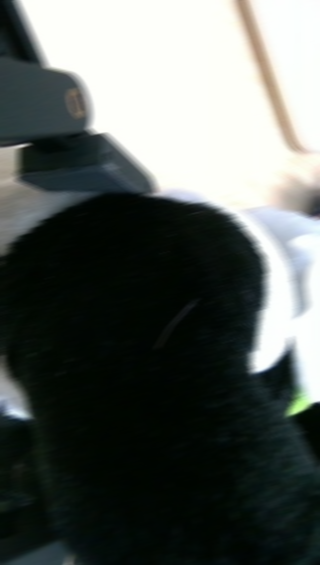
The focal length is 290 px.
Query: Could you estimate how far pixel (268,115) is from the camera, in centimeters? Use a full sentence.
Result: The camera depth at pixel (268,115) is 28.7 cm.
